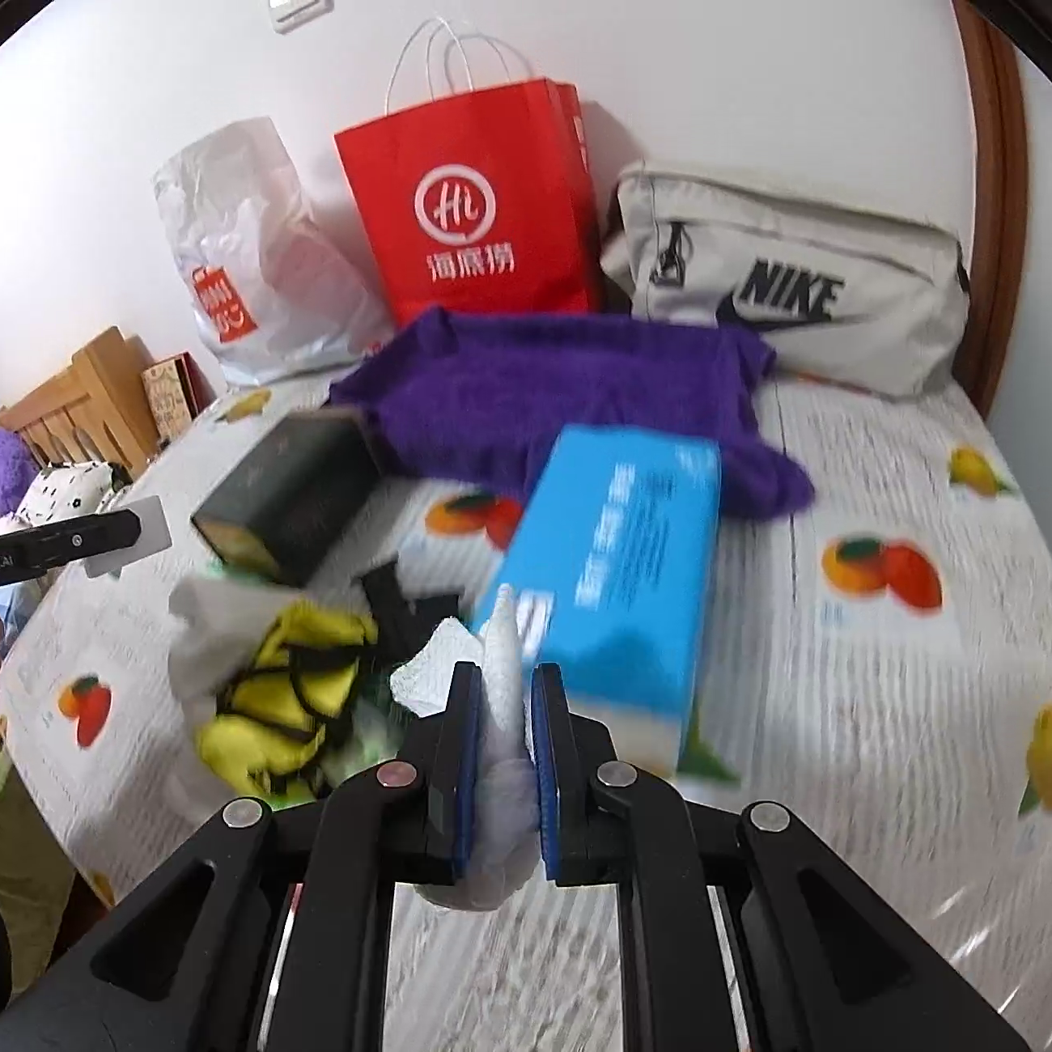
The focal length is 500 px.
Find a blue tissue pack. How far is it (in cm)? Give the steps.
Pixel: (610, 557)
Opposite edges: (498, 572), (705, 612)
Span in pixels = √((705 - 498)² + (612 - 572)²) = 211 px
Physical span ≈ 8.6 cm
Depth = focal length · physical span / span in pixels = 500 · 8.6 / 211 = 20.4 cm
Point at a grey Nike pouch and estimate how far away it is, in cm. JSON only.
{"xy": [858, 294], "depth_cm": 29.8}
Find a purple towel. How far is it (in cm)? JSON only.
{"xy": [471, 396], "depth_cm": 42.1}
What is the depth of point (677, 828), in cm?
6.2
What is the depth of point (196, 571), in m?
0.34
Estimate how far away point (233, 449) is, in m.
0.47
